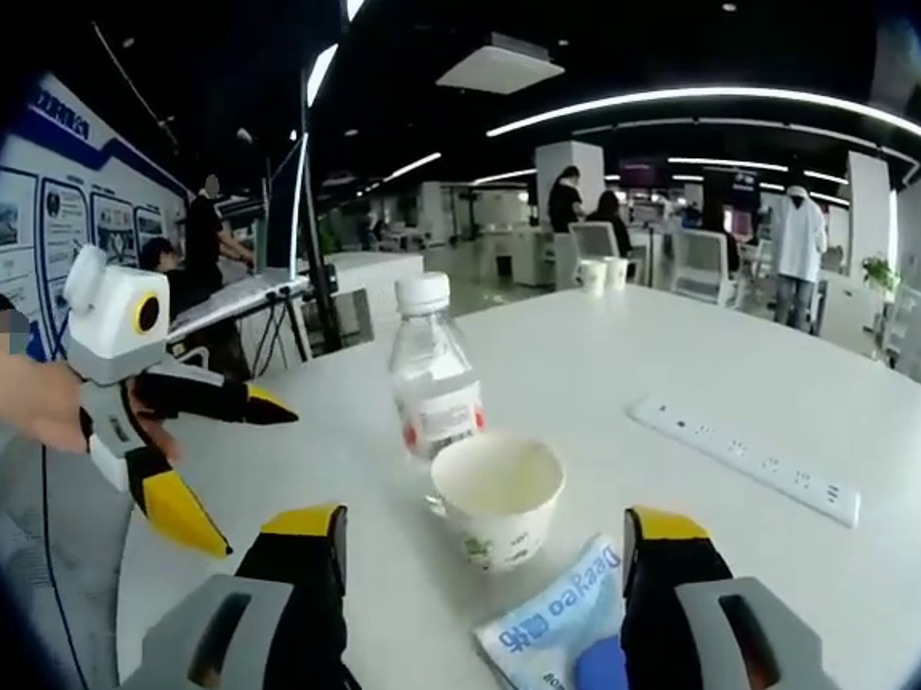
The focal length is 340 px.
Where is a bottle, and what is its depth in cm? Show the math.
Position in the image: (431, 397)
Edge pixels: (391, 374), (464, 356)
Size in the image = √((464 − 391)² + (374 − 356)²) = 75 px
True size ≈ 4.7 cm
Distance = focal length × true size ÷ size in the image = 340 × 4.7 ÷ 75 = 21.3 cm
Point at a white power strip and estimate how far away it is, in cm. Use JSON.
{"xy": [745, 453], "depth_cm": 25.5}
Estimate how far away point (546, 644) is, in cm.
13.4
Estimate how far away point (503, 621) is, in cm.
14.2
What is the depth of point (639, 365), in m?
0.45
